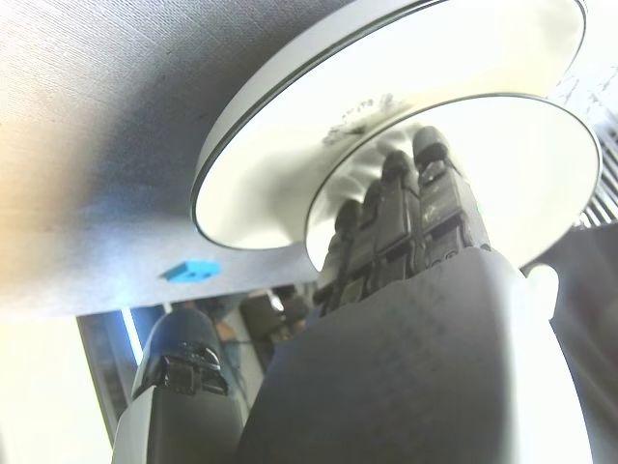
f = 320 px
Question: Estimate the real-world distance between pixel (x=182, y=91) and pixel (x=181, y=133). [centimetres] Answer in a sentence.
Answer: I get 2.1 cm.

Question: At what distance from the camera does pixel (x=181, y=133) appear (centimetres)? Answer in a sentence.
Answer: I'd say 12.4 cm.

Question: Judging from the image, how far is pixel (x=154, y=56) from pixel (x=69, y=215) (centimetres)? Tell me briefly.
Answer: ~9.1 cm

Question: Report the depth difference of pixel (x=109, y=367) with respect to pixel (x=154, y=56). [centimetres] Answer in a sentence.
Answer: Pixel (x=109, y=367) sits 36.8 cm further back.

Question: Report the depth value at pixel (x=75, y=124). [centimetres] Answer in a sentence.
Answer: It's about 10.0 cm away.

